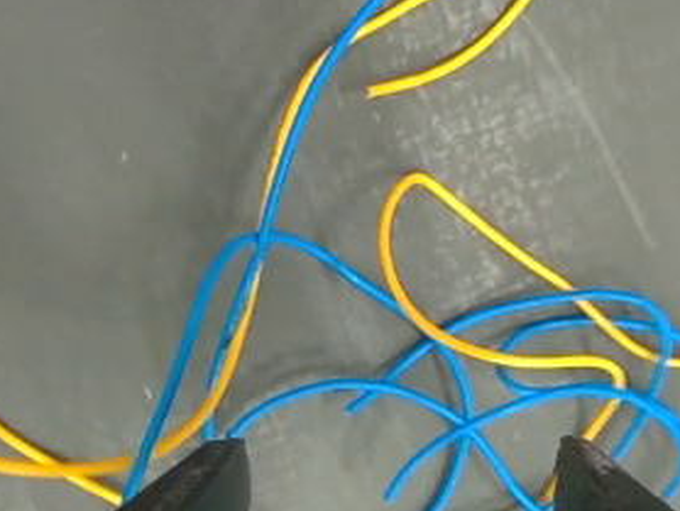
The camera depth at the point at [656, 304] is 21 cm.
The image puts the point at [598, 213] at a depth of 20 cm.
Along the camera's viewing axis, the point at [627, 106] is 20 cm out.
The distance between the camera and the point at [258, 289] comes out to 19 cm.
